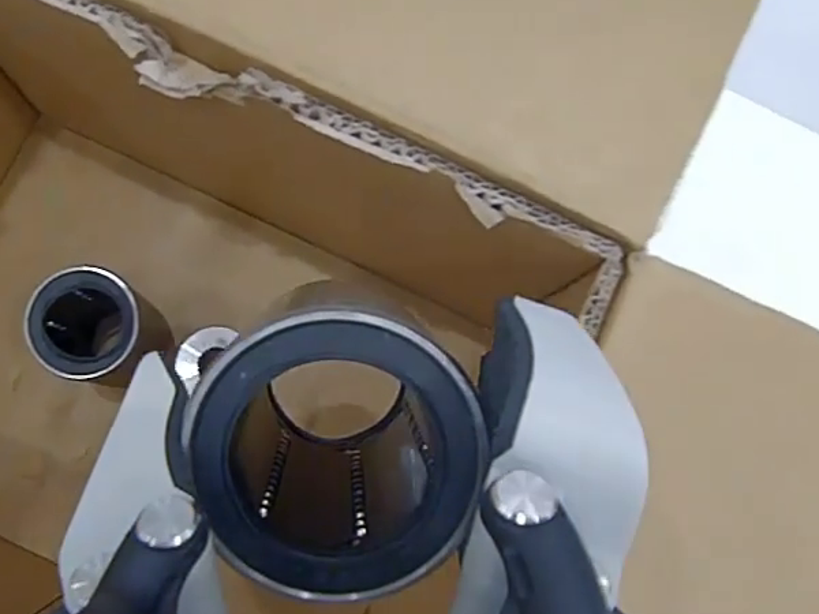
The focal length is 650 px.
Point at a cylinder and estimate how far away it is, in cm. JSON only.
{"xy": [88, 325], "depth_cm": 30.8}
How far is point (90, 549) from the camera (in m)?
0.091
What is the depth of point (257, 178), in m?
0.306
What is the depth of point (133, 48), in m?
0.224
